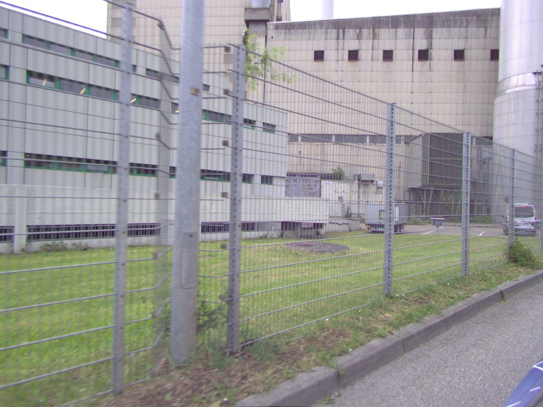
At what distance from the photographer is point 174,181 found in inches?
868

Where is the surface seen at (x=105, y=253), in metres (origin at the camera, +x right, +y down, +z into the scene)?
(-6.31, 1.83, 12.85)

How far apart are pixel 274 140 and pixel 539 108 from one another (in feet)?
110

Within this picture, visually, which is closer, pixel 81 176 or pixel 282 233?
pixel 81 176

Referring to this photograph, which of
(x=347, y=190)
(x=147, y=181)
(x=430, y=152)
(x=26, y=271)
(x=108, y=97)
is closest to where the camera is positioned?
(x=108, y=97)

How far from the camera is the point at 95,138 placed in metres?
18.9

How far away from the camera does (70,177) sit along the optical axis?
1832 cm

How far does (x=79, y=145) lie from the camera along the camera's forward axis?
18.4 m

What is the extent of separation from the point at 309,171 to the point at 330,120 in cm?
4664

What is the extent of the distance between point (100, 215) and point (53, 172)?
210 inches

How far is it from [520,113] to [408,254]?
39819mm

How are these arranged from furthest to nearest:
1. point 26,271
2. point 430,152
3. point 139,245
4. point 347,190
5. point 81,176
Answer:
point 347,190 → point 430,152 → point 81,176 → point 139,245 → point 26,271

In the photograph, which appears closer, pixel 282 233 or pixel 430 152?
pixel 282 233

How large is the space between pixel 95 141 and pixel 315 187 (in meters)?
34.5

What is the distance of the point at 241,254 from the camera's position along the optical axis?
35.2ft

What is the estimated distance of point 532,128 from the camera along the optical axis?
3896 cm

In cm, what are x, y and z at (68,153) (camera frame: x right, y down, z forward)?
(-1087, -257, 1805)

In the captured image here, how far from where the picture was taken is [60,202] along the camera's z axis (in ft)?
45.8

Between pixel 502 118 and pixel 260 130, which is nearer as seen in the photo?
pixel 260 130

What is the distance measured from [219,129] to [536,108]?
38.0 metres

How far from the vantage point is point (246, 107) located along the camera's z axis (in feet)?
9.09

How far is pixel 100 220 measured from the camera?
1493cm

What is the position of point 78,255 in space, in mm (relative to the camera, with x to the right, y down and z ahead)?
(-7219, 1873, 12662)
